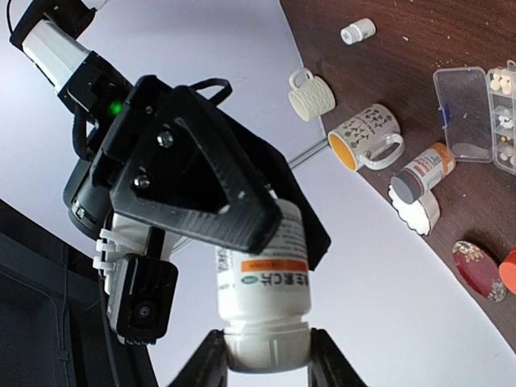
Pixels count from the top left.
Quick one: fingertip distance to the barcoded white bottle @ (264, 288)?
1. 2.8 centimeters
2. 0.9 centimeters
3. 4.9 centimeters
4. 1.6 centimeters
1

